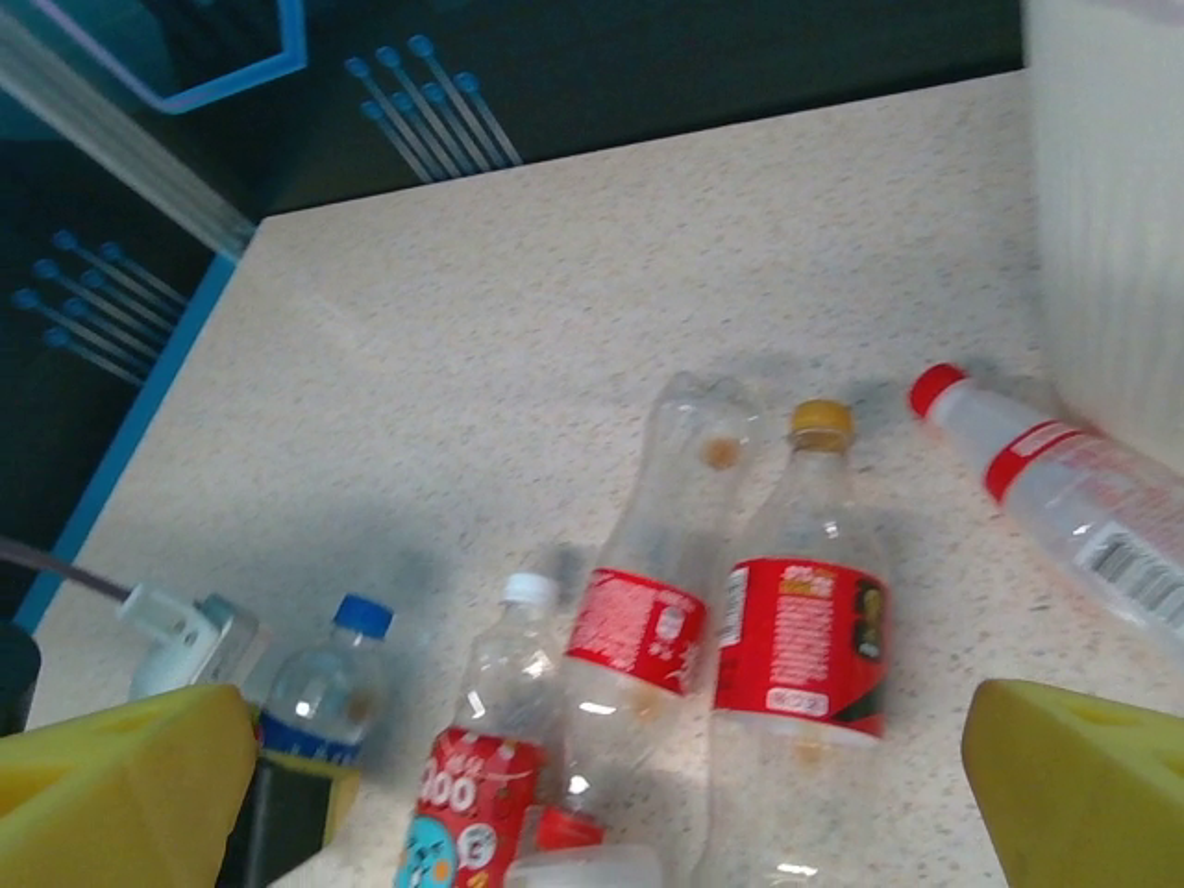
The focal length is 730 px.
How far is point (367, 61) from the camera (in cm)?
59.8
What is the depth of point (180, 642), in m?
0.338
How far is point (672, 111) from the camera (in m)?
0.561
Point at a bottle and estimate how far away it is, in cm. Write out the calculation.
Pixel: (803, 620)
Edges: (718, 639), (884, 654)
Span in the image = sqrt((884 - 718)**2 + (654 - 639)**2) = 167 px
Actual span ~ 6.7 cm
Distance = focal length * actual span / span in the image = 730 * 6.7 / 167 = 29.3 cm
